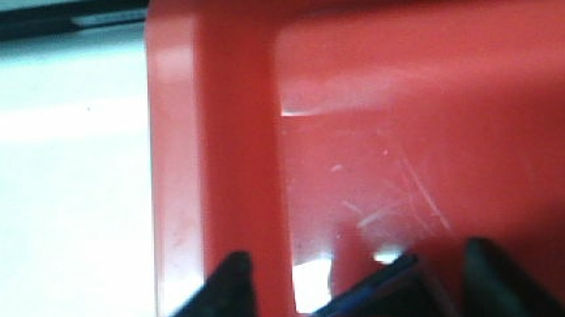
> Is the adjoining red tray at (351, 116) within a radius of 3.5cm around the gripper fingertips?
No.
